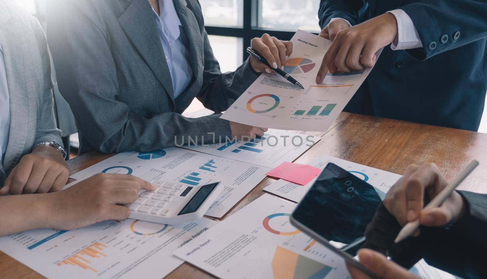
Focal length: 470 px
1. What is the depth value of the paper with charts at 185,172?
69.5 cm
2. Along its longest axis, how long is the paper with charts at 185,172?
28.4 cm
3. Okay, the pink sticky note at 294,172 versus the white calculator at 174,202: which one's closer to the camera?
The white calculator
4. Roughly how long would you say the pink sticky note at 294,172 is?
8.1 cm
5. Q: distance between the black pen at 276,69 and the white calculator at 174,202?
32.8 cm
